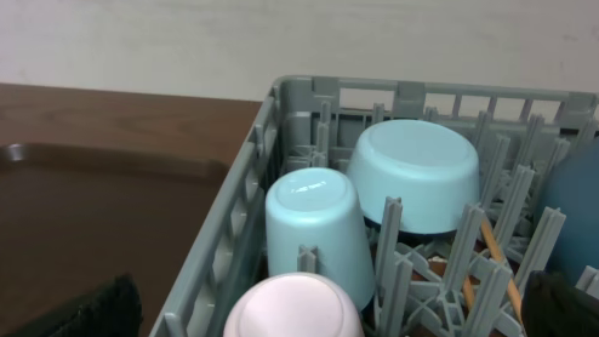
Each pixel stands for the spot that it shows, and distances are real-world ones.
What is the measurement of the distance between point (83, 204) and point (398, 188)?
1.005 ft

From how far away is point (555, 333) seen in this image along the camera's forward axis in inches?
3.13

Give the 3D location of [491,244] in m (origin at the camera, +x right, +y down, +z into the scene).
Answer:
(0.160, 0.063, 0.318)

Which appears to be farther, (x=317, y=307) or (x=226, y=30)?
(x=226, y=30)

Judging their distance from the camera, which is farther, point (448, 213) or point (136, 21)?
point (136, 21)

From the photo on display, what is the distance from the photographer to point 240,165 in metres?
0.277

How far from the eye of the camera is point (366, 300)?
265 mm

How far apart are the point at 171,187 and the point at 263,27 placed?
282 millimetres

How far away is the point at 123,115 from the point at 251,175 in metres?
0.349

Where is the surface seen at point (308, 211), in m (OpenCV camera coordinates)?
(0.006, 0.024, 0.224)

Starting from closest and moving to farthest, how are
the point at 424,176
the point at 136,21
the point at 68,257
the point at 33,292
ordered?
the point at 424,176 < the point at 33,292 < the point at 68,257 < the point at 136,21

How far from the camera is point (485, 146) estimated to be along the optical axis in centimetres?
40.2

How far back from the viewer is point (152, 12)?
0.585 m

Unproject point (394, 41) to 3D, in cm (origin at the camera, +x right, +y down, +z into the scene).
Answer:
(13.7, -18.1, 55.1)

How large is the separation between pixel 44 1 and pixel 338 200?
61.2 cm

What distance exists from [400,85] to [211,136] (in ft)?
0.837

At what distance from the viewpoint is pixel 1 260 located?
1.097 ft

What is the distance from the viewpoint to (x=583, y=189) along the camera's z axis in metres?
0.263

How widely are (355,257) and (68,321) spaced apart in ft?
0.614

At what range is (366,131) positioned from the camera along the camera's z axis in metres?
0.331

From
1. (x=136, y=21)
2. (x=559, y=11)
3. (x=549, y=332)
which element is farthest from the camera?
(x=136, y=21)

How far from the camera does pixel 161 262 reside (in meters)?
0.331

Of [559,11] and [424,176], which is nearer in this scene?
[424,176]
